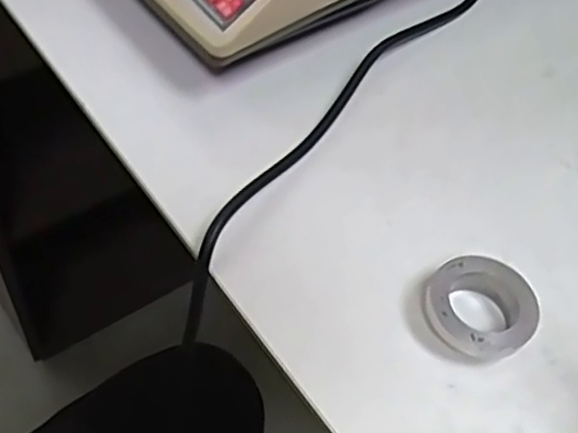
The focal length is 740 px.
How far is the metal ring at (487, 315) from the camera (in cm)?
34.2
